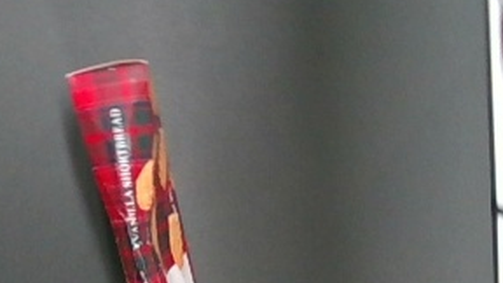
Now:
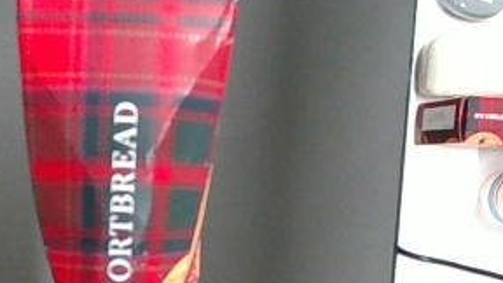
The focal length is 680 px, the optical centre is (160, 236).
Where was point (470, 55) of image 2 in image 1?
out of view
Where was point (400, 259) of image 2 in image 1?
[502, 223]
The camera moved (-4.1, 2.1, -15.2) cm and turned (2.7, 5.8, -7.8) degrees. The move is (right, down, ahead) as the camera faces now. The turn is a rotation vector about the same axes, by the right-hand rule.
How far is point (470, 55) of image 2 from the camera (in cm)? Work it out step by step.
In image 1: out of view, so can't triangulate
Depth by eye ≈ 62.3 cm
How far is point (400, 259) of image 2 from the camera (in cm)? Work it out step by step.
In image 1: (502, 223)
Lens distortion: small
Corrected for the turn = (502, 223) rotated by (-2.7, -5.8, 7.8) degrees = (417, 295)
Disparity in y = 295 − 259 = 36 px
Pixels from centre = 295 − 236 = 59 px
Depth = (focal length × move down − pixels from centre × move ahead) / disparity = (680 × 2.1 − 59 × (-15.2)) / 36 = (1428 − (-896.8)) / 36 = 2324.8 / 36 = 64.6 cm
